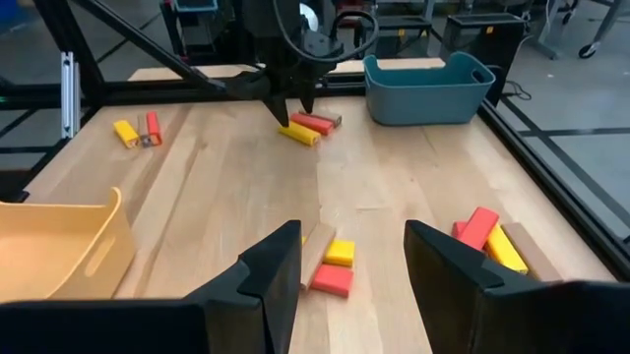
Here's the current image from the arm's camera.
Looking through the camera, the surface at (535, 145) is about 1.9 metres away.
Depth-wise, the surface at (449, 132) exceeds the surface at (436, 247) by 0.5 metres.
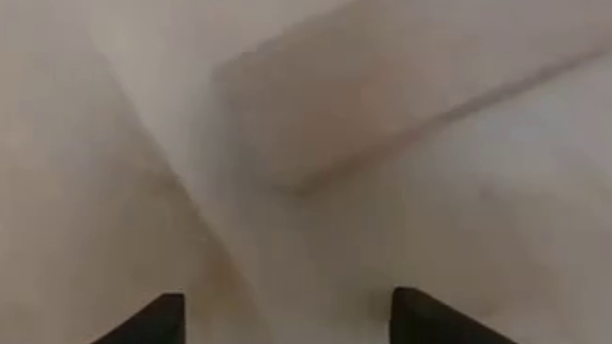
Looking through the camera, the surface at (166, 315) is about 0.1 metres away.
